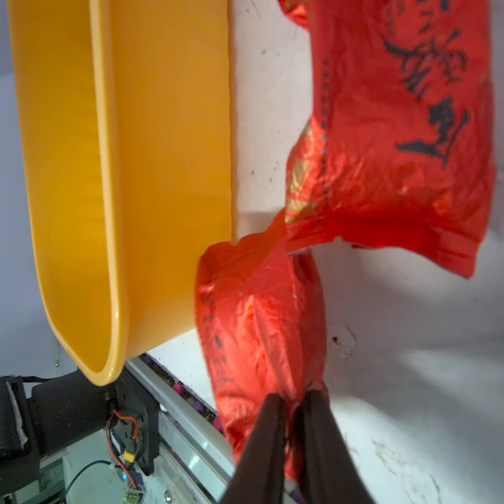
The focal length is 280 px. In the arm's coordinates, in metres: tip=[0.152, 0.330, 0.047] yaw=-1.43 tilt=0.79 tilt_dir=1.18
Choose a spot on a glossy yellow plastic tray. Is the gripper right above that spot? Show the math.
Glossy yellow plastic tray: at (121, 69)
Going straight down, the gripper lands at: (345, 367)
Gap right in the image ≈ -0.049 m
Gap up in the image ≈ 0.105 m
Image right, in the arm's axes = (cos(yaw), sin(yaw)) = (cos(-1.43), sin(-1.43)) = (0.140, -0.990)
Image up, in the arm's axes = (-sin(yaw), cos(yaw)) = (0.990, 0.140)
Move = gap right * image right + gap up * image up = -0.049 * (0.140, -0.990) + 0.105 * (0.990, 0.140) = (0.097, 0.063) m
Target = tip + move = (0.152, 0.330) + (0.097, 0.063) = (0.249, 0.393) m
Distance to move = sqrt(0.097^2 + 0.063^2) = 0.116 m
Lined up (within 0.02 m)? 0.116 >= 0.02, so no
